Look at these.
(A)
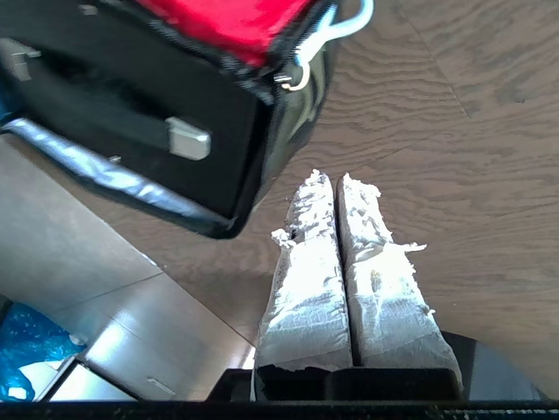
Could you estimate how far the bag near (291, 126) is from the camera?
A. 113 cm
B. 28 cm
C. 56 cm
B
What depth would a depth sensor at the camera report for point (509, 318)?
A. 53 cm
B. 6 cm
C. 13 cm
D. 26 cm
A
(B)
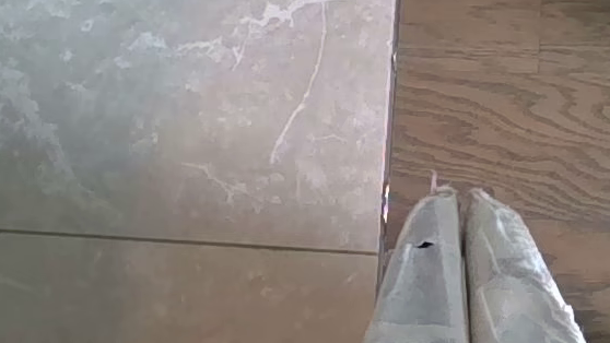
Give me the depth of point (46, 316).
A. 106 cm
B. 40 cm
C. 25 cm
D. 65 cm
D
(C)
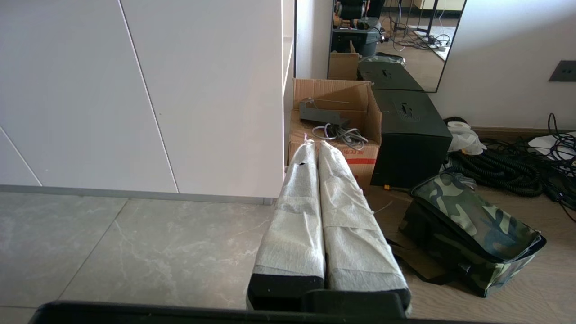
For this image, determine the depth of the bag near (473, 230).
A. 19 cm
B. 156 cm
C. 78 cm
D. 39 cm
C
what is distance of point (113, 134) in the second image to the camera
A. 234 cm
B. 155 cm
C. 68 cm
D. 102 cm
C
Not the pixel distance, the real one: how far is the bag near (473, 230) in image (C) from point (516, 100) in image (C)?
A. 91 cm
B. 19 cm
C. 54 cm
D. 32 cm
A
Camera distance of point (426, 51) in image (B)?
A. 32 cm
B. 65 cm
B
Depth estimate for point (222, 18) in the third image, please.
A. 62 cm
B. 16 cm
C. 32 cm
A
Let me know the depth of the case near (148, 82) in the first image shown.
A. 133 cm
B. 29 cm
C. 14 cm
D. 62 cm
B
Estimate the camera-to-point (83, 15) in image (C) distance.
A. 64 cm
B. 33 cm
A
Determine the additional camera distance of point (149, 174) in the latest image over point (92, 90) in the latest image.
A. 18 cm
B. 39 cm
A
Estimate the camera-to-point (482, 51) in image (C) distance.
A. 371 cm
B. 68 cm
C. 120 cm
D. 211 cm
C
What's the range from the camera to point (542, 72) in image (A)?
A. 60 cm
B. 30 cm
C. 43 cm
B
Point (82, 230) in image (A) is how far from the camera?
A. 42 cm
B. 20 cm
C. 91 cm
C
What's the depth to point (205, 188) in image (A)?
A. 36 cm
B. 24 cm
A
